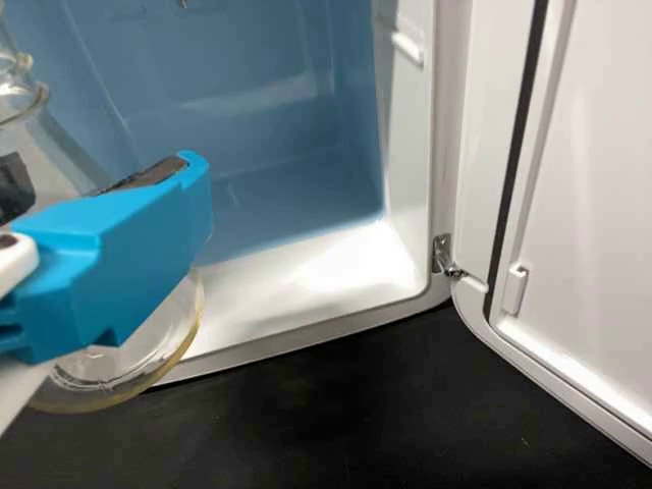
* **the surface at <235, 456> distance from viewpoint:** 27.3 centimeters.
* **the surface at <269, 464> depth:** 26.6 centimeters.
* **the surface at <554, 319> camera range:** 20.4 centimeters.
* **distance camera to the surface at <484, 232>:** 21.4 centimeters.
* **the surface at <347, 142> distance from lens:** 39.8 centimeters.
